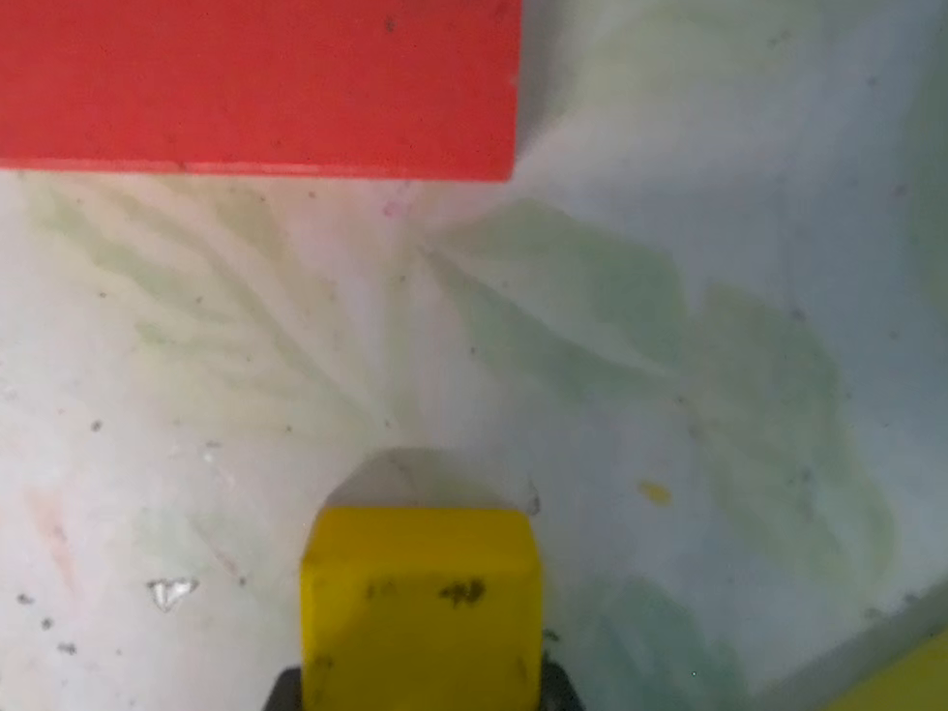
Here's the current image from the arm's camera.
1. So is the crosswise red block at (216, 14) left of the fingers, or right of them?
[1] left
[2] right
1
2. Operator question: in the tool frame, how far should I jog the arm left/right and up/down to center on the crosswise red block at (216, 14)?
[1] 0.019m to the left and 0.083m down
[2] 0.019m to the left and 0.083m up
2
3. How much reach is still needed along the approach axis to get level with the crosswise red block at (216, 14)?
0.011m.
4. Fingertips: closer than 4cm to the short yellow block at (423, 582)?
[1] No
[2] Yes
2
